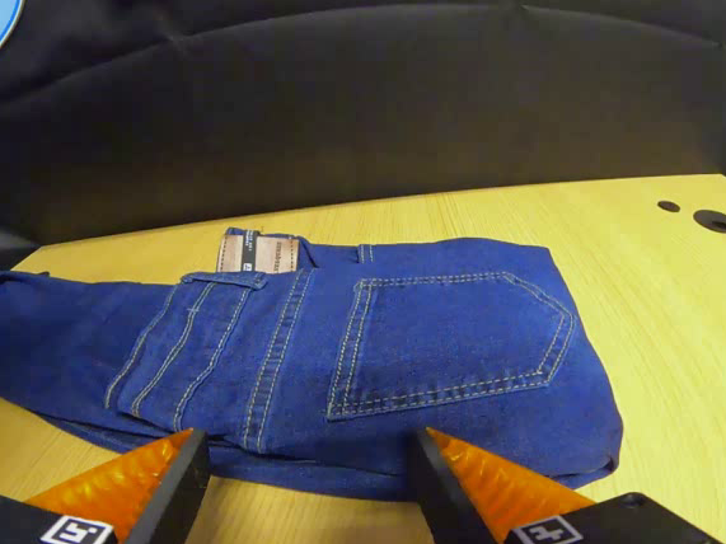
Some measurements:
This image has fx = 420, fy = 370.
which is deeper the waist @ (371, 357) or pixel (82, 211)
My answer is pixel (82, 211).
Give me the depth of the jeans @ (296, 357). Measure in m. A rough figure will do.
Roughly 0.22 metres from the viewpoint.
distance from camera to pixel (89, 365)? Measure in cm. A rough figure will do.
Around 24 centimetres.
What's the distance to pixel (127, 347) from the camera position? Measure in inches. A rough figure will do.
10 inches from the camera.
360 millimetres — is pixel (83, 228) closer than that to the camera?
no
